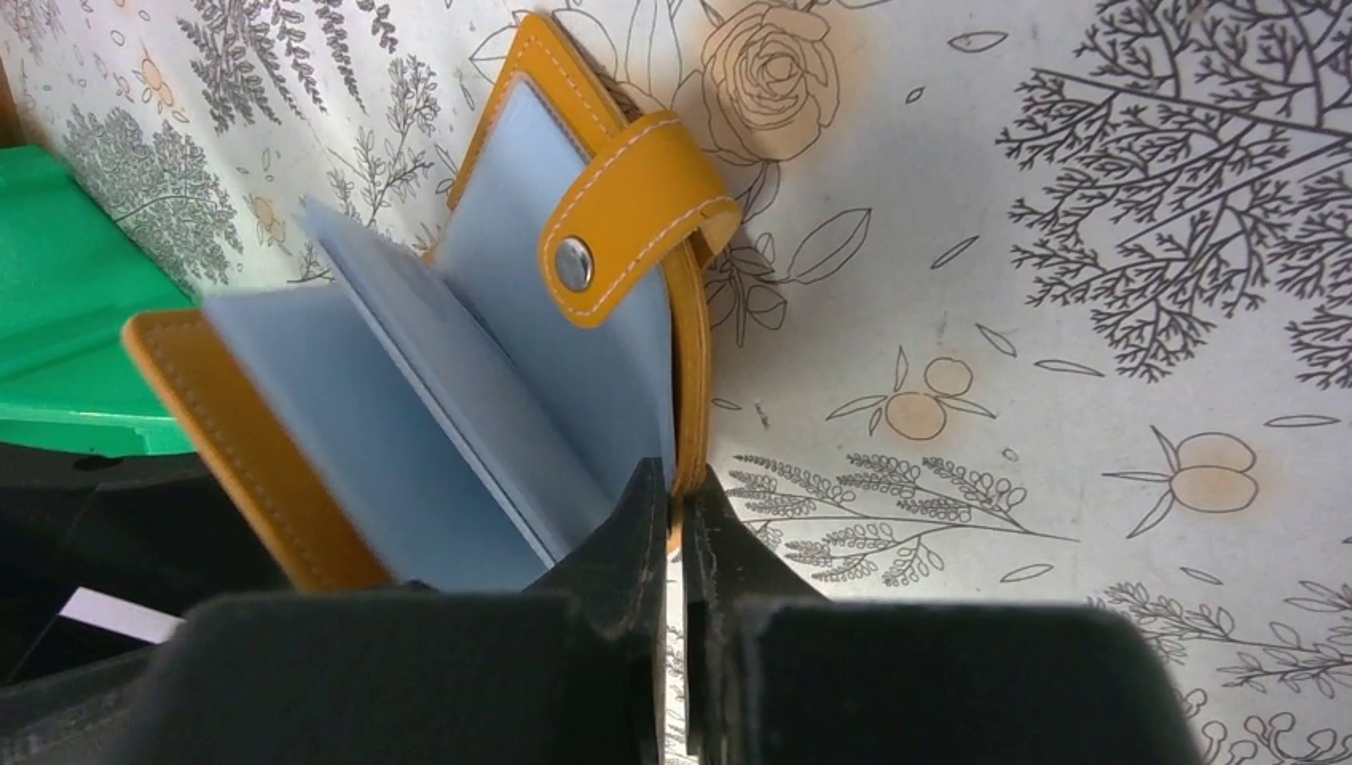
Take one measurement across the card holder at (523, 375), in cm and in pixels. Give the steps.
Real span ~ 10.6 cm
Edge pixels: (254, 525), (715, 172)
Span in pixels = sqrt((715 - 254)**2 + (525 - 172)**2) = 581 px
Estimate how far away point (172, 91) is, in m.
0.228
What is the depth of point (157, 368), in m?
0.125
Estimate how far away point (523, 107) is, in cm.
14.1
